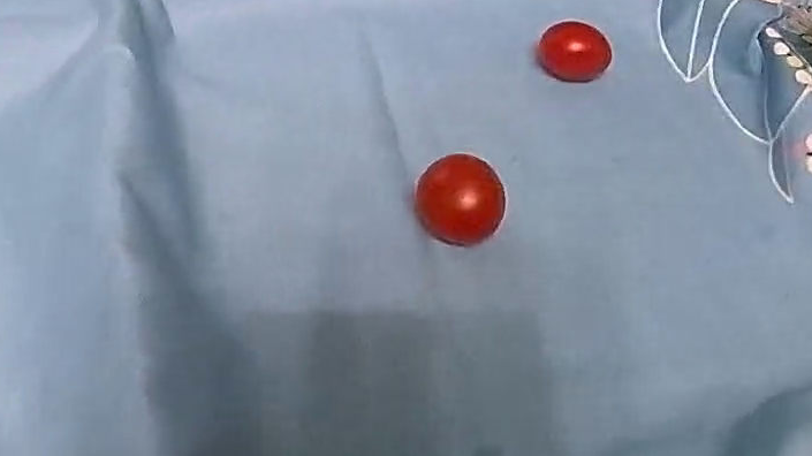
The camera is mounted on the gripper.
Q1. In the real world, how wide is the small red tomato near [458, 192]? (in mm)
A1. about 28 mm

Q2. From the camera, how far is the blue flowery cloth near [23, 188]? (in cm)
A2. about 21.8 cm

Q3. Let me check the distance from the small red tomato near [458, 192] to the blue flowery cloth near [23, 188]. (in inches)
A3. about 5.7 in

